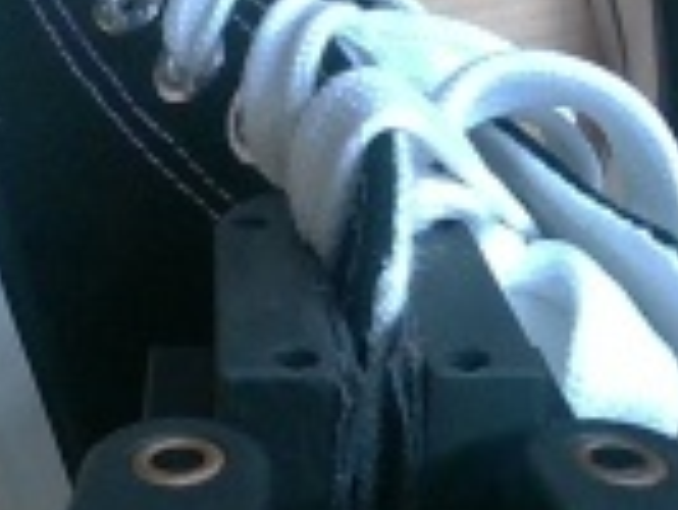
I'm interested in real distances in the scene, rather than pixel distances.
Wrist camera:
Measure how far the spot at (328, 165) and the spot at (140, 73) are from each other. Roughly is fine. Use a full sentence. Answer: Between the spot at (328, 165) and the spot at (140, 73), the distance is 6 cm.
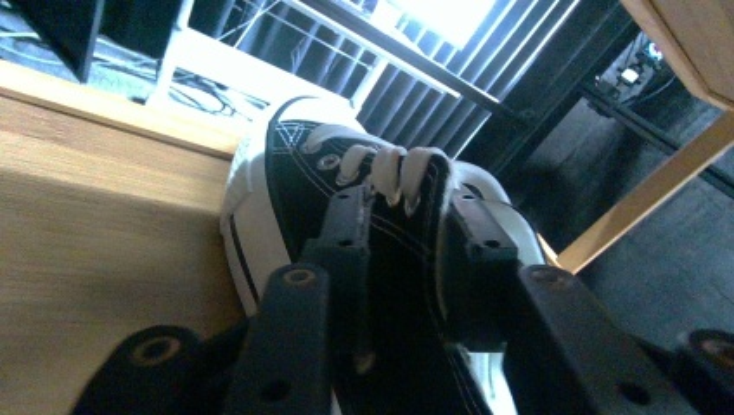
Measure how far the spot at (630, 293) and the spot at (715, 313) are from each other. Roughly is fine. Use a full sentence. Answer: Between the spot at (630, 293) and the spot at (715, 313), the distance is 19 cm.
